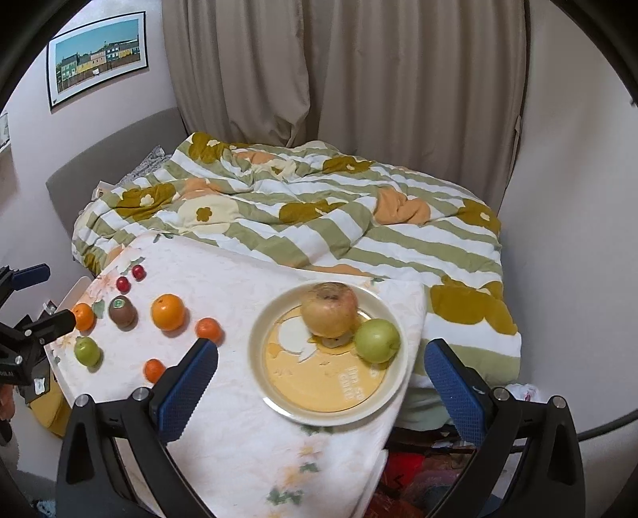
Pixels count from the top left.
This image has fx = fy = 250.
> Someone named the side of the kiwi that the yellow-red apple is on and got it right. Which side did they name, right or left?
right
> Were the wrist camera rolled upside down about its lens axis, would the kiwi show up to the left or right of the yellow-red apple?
right
